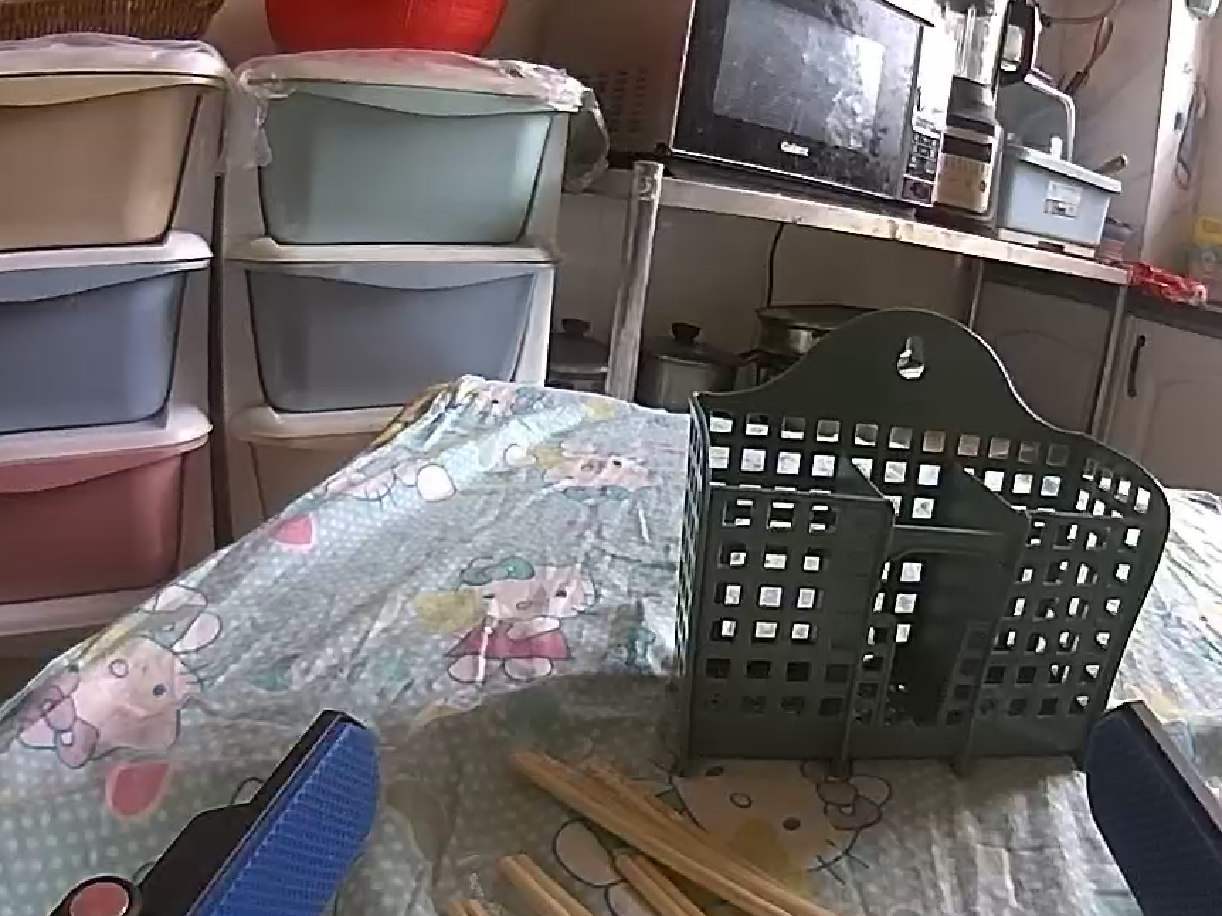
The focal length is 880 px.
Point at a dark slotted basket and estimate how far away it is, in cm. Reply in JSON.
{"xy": [913, 566], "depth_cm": 29.5}
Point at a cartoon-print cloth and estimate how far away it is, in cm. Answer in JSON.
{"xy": [472, 586], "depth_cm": 41.3}
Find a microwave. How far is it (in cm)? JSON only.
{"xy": [716, 54], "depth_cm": 86.4}
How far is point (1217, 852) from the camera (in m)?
0.074
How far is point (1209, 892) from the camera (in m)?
0.073
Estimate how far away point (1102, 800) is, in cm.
10.0
